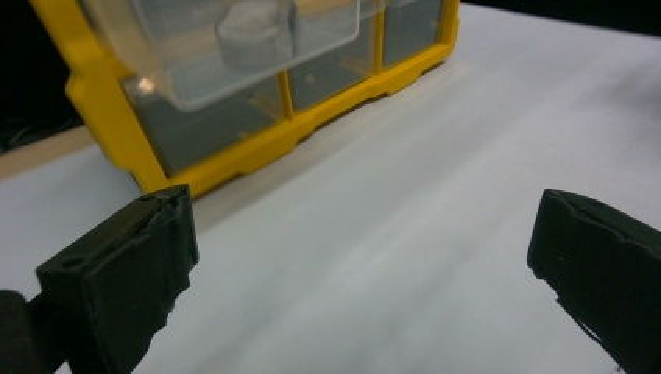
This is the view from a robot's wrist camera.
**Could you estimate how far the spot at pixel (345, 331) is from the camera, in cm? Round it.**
19 centimetres.

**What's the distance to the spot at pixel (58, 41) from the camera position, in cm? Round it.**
17 centimetres.

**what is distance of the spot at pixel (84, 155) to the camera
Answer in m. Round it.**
0.33 metres.

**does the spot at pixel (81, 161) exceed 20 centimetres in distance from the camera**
Yes.

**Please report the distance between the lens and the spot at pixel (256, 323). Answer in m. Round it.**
0.20 metres.

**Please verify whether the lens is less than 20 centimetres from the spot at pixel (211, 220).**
No.

